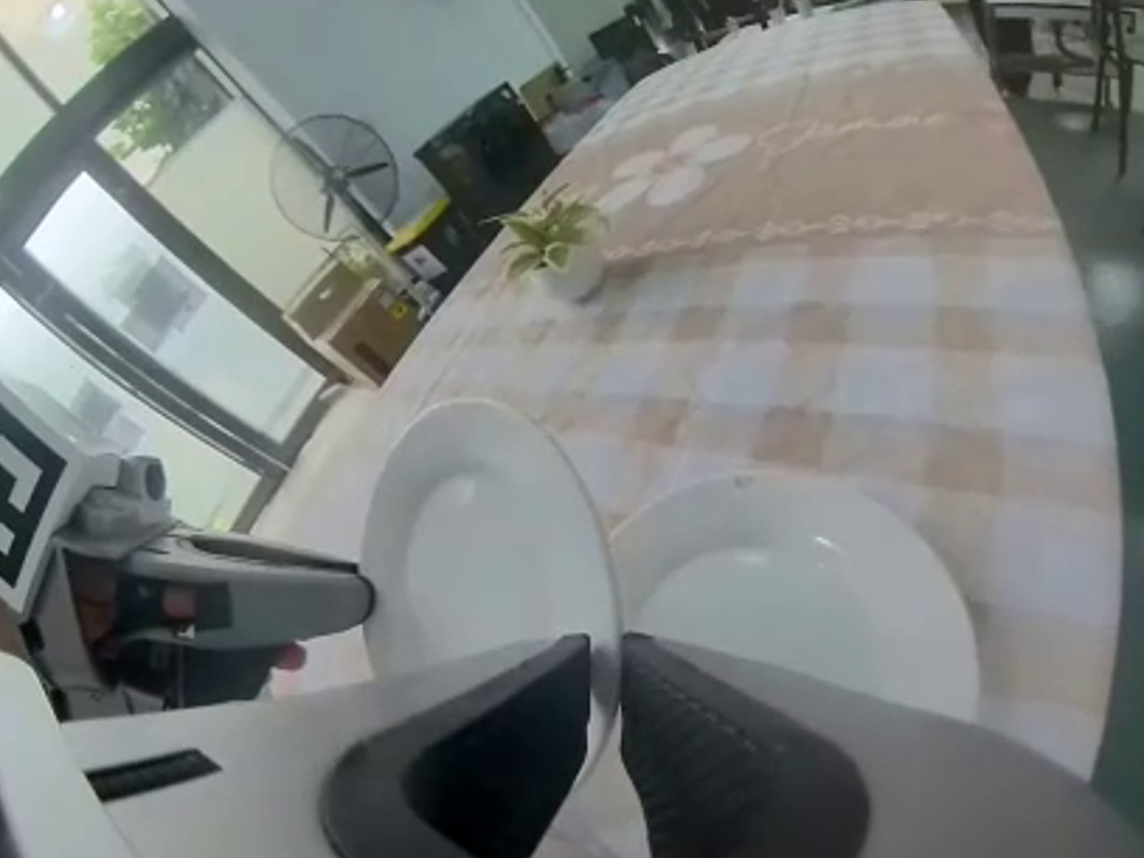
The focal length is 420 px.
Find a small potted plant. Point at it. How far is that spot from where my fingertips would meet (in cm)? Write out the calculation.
Where the fingertips would meet: at (588, 616), depth ≈ 10.7 cm
Small potted plant: at (557, 232), depth ≈ 29.0 cm
Ahead = object depth − fingertip depth = 29.0 − 10.7 = 18.3 cm
Right of the fingertips ≈ -3.4 cm
Down from the fingertips ≈ -18.9 cm
Straight-line distance = √(ahead² + right² + down²) = √(18.3² + (-3.4)² + (-18.9)²) = 26.5 cm
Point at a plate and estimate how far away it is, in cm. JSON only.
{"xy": [799, 575], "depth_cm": 14.5}
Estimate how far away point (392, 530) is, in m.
0.165
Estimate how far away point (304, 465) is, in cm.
229.9
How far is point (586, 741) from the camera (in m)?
0.100
